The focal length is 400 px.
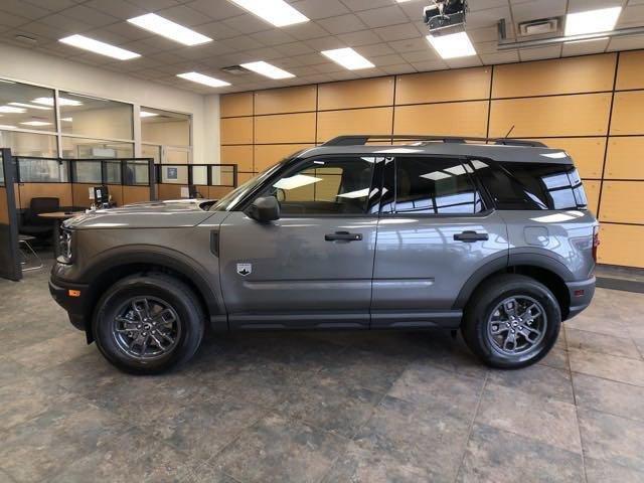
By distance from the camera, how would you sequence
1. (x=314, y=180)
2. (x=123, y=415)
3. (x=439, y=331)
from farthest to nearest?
1. (x=439, y=331)
2. (x=314, y=180)
3. (x=123, y=415)

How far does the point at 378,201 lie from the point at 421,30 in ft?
13.8

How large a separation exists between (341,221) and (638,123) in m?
6.13

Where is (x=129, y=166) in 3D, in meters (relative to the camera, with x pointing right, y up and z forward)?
(-3.31, 1.29, 6.88)

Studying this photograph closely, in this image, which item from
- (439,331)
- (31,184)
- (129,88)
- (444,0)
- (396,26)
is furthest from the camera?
(129,88)

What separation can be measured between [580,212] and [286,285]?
209 centimetres

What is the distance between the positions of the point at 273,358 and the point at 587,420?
78.2 inches

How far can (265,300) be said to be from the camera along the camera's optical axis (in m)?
2.59

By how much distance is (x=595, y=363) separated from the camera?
3.01 meters

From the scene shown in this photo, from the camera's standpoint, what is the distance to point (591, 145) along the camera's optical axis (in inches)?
255

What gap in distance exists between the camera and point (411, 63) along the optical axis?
23.6 ft

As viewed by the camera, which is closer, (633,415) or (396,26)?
(633,415)

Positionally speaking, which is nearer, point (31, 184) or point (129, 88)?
point (31, 184)

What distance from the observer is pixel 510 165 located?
2.77 meters

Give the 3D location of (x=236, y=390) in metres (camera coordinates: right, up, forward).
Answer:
(-0.53, -0.93, 2.49)

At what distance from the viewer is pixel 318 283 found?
2.59 meters

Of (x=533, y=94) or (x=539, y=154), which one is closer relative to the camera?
(x=539, y=154)

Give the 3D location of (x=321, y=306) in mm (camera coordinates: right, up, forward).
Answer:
(-3, -428, 2637)

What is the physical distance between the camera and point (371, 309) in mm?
2676

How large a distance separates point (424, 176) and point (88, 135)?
833cm

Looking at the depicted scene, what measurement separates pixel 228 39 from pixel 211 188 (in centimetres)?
242

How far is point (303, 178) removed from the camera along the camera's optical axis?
2715 millimetres

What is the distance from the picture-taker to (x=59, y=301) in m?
2.57
